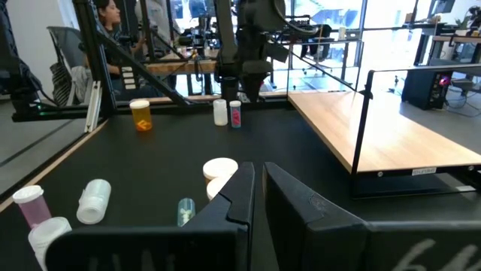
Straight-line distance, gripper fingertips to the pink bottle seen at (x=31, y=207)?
Around 0.284 m, I'd say.
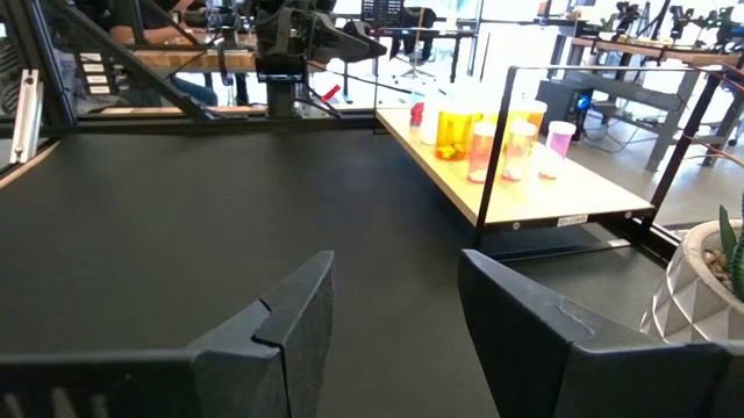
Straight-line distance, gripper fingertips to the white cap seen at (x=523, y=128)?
Around 0.355 m, I'd say.
